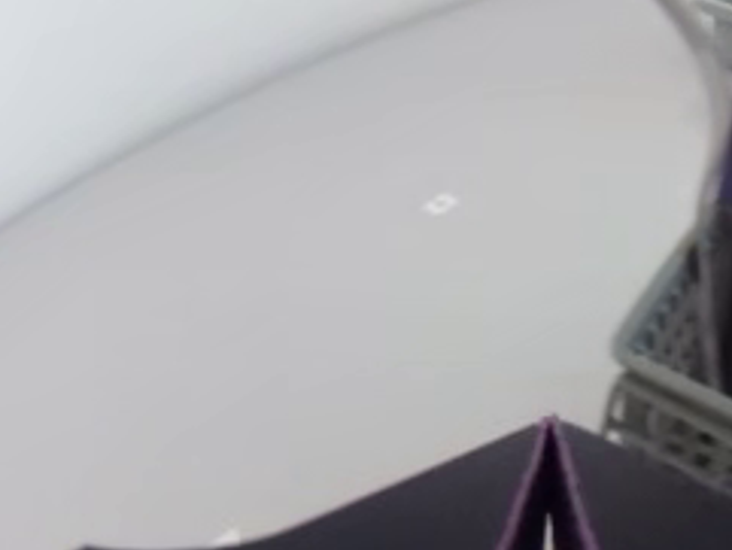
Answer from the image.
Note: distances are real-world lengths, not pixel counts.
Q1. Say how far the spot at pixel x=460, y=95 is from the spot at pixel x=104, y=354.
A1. 313 millimetres.

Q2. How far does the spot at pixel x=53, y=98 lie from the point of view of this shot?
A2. 504 millimetres.

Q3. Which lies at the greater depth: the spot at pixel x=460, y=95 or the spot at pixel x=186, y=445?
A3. The spot at pixel x=460, y=95.

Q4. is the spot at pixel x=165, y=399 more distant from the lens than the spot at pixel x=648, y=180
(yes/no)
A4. No.

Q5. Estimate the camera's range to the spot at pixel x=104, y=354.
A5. 366 millimetres.

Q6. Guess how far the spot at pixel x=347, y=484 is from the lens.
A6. 270 millimetres.

